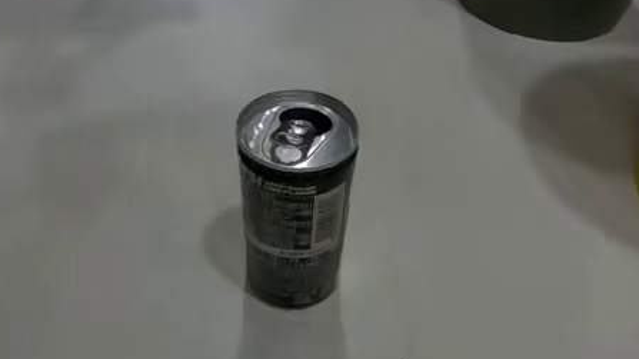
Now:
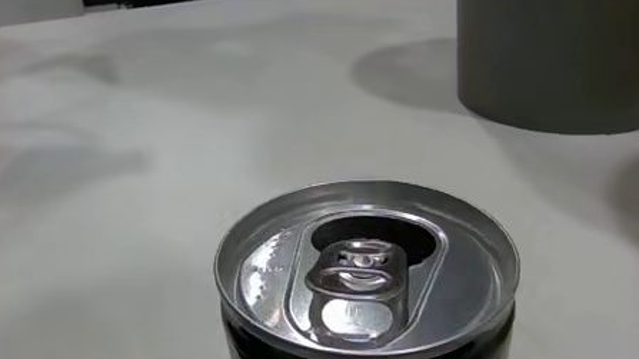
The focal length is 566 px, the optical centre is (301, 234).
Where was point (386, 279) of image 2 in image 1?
[303, 139]
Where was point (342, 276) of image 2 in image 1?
[286, 136]
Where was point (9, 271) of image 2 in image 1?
[99, 87]
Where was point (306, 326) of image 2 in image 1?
[267, 153]
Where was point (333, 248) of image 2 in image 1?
[287, 122]
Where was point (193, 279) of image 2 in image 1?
[222, 111]
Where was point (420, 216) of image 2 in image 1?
[328, 113]
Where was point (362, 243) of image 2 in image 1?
[299, 122]
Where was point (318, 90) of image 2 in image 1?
out of view
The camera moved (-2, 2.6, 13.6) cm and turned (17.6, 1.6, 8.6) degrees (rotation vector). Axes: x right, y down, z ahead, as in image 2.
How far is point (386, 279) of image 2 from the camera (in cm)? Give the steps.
Same point in image 1: (303, 139)
Lens distortion: small
Without the rotation = (303, 139) rotated by (-17.6, -1.6, -8.6) degrees = (286, 316)
Shift in x = 286 - 386 = -100 px
Pixels from centre = 286 - 301 = -15 px
Depth = (focal length × move right - pixels from centre × move ahead) / shift = (566 × (-2) - (-15) × 13.6) / (-100) = (-1132 - (-204)) / (-100) = -928 / (-100) = 9.3 cm
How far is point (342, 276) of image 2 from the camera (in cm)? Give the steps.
Same point in image 1: (286, 136)
Lens distortion: small
Without the rotation = (286, 136) rotated by (-17.6, -1.6, -8.6) degrees = (269, 315)
Shift in x = 269 - 342 = -73 px
Pixels from centre = 269 - 301 = -32 px
Depth = (focal length × move right - pixels from centre × move ahead) / shift = (566 × (-2) - (-32) × 13.6) / (-73) = (-1132 - (-435.2)) / (-73) = -696.8 / (-73) = 9.5 cm
